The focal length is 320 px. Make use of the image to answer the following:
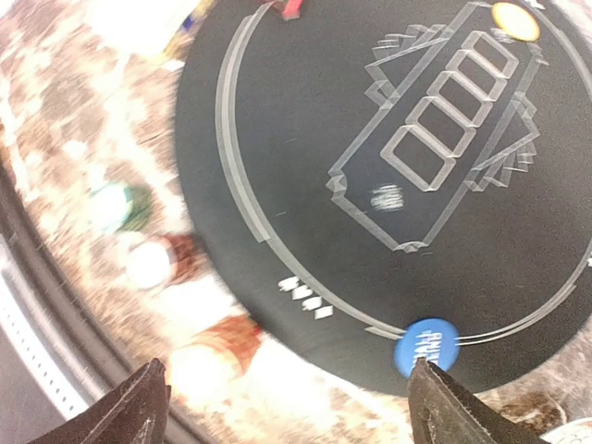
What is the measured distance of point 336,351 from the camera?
216 mm

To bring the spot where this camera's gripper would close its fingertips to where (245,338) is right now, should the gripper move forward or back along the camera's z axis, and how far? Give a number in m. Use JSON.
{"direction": "forward", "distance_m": 0.101}

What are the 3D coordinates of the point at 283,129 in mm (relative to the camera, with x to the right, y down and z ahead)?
(-3, -70, 233)

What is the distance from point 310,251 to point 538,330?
8.43 inches

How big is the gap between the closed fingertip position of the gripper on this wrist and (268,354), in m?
0.137

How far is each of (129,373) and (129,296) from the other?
69mm

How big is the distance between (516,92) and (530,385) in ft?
0.871

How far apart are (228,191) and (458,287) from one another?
0.189m

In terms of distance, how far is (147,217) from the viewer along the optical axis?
23.4cm

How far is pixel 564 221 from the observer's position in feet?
0.684

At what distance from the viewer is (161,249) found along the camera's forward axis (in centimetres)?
19.6

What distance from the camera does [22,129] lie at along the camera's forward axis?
26.0 cm

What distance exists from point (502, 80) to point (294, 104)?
0.195 metres

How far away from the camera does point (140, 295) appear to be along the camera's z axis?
233 millimetres

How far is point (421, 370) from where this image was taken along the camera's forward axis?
3.42 inches

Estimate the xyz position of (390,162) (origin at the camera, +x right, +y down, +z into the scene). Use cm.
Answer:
(7.7, -4.5, 22.5)

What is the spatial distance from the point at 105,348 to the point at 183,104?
22.0 centimetres

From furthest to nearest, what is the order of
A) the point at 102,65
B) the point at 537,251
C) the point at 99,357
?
the point at 102,65 > the point at 99,357 > the point at 537,251

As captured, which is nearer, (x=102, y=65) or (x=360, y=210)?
(x=360, y=210)

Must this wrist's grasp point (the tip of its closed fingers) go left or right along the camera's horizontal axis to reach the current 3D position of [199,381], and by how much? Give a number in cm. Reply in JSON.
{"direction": "left", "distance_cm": 5.0}

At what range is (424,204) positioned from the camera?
8.68 inches

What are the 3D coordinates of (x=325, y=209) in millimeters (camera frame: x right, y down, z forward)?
(27, -9, 226)

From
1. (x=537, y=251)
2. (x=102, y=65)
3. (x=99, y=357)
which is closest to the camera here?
(x=537, y=251)

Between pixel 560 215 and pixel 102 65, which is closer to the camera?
pixel 560 215

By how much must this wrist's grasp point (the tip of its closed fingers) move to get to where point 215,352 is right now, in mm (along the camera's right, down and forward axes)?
(-41, 22, 72)

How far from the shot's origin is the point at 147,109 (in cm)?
24.6

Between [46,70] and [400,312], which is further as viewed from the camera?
[46,70]
